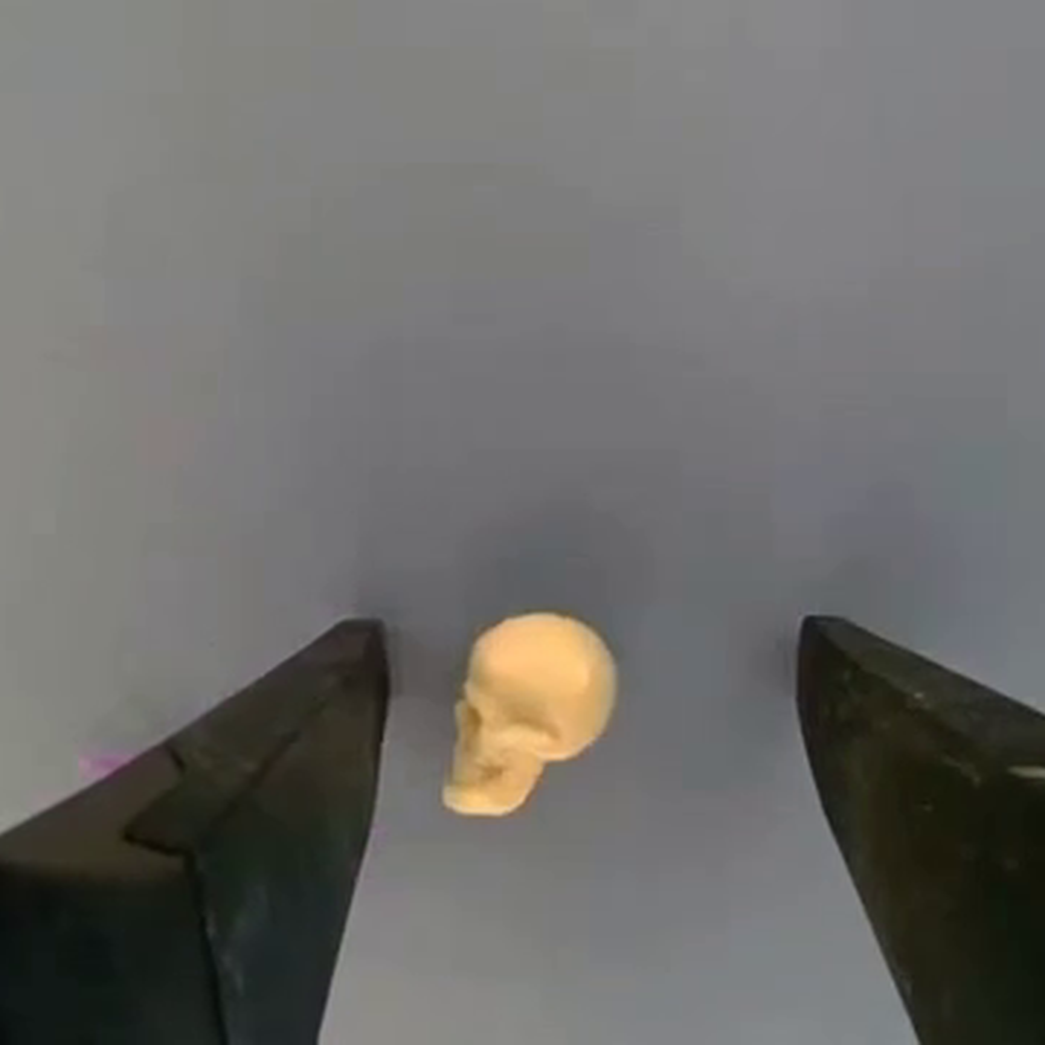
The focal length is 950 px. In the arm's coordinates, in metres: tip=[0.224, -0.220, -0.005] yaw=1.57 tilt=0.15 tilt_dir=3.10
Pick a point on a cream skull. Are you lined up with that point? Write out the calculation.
Cream skull: at (544, 677)
Going straight down, the gripper lands at: (584, 680)
Offset right in the picture ≈ -0.006 m
Offset up in the picture ≈ 0.005 m
Picture right, in the arm's axes = (cos(yaw), sin(yaw)) = (cos(1.57), sin(1.57)) = (0.001, 1.000)
Picture up, in the arm's axes = (-sin(yaw), cos(yaw)) = (-1.000, 0.001)
Move = offset right × picture right + offset up × picture up = -0.006 × (0.001, 1.000) + 0.005 × (-1.000, 0.001) = (-0.005, -0.006) m
New position = tip + move = (0.224, -0.220) + (-0.005, -0.006) = (0.219, -0.226) m
Length of the move = √((-0.005)² + (-0.006)²) = 0.008 m
Lined up (within 0.02 m)? 0.008 < 0.02, so yes
